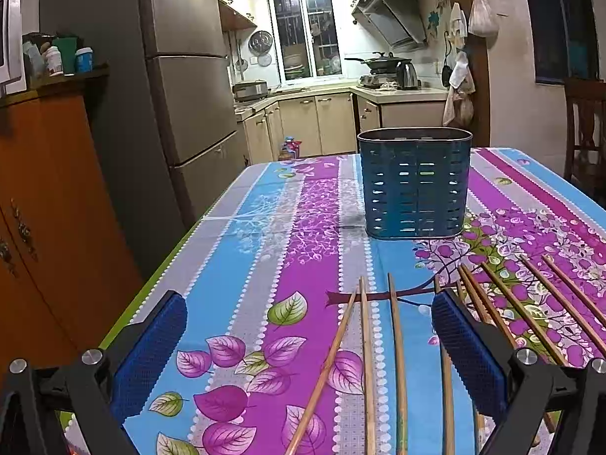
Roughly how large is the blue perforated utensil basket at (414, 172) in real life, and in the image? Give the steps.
Actual span ≈ 15.5 cm
Edge pixels: (414, 127), (416, 238)
Span in the image = √((416 - 414)² + (238 - 127)²) = 111 px
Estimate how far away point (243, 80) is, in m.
3.319
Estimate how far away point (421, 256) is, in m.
0.369
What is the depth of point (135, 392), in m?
0.064
